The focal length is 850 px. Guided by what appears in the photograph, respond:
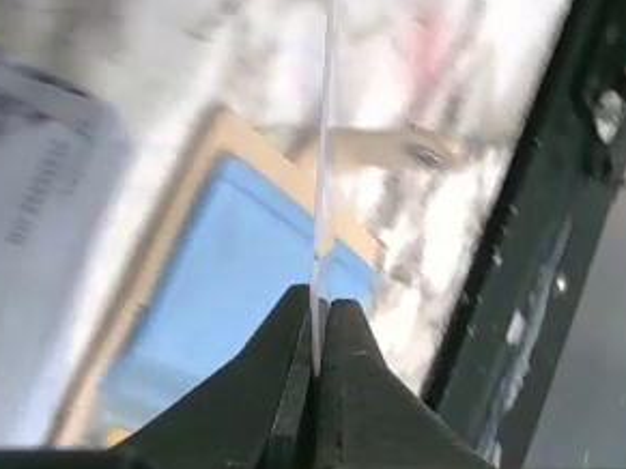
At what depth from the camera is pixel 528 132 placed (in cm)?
41.7

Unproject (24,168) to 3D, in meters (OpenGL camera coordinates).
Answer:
(-0.063, 0.014, -0.186)

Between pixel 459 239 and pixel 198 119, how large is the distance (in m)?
0.170

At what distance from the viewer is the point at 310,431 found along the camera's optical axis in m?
0.091

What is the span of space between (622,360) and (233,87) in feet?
1.536

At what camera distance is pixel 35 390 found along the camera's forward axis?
8.18 inches

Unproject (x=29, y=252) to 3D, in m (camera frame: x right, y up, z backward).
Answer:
(-0.063, -0.004, -0.191)

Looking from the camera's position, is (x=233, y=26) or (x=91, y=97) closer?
(x=91, y=97)

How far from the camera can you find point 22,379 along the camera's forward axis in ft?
0.651

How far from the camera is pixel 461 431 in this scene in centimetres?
41.9

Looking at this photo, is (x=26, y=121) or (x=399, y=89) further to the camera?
(x=399, y=89)

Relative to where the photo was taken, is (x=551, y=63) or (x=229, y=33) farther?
(x=551, y=63)

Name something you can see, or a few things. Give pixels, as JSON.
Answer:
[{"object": "thin card", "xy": [328, 115]}]

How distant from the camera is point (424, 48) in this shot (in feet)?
1.027

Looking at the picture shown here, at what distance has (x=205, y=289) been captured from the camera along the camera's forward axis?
0.236m

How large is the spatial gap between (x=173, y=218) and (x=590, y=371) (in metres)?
0.404

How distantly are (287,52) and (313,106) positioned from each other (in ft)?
0.072

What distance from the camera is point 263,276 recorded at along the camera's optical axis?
0.828 feet
